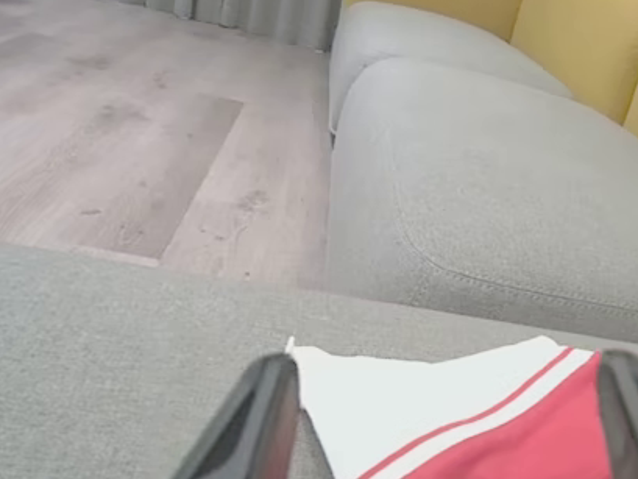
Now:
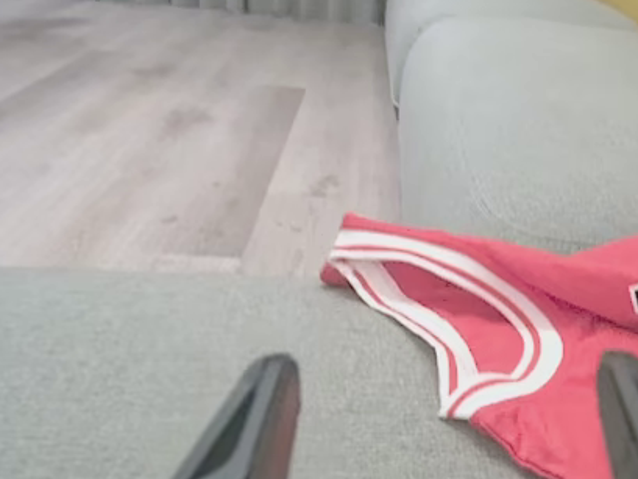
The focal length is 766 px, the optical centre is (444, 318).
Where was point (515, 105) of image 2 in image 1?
[447, 149]
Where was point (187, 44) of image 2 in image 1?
[129, 41]
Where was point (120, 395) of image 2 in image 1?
[57, 360]
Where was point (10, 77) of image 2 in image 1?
out of view
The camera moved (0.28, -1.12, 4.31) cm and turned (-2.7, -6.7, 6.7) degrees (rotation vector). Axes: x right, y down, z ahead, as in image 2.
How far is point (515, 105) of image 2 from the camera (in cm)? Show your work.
Match in image 1: (447, 149)
Lens distortion: small
Corrected for the turn = (447, 149) rotated by (2.7, 6.7, -6.7) degrees = (515, 105)
Parallax in x = 515 - 515 = 0 px, too small to triangulate
Estimated depth ≈ 85.2 cm
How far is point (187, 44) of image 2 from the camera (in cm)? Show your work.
Match in image 1: (129, 41)
Lens distortion: small
Corrected for the turn = (129, 41) rotated by (2.7, 6.7, -6.7) degrees = (194, 45)
Parallax in x = 194 - 187 = 7 px, too small to triangulate
Estimated depth ≈ 263.2 cm
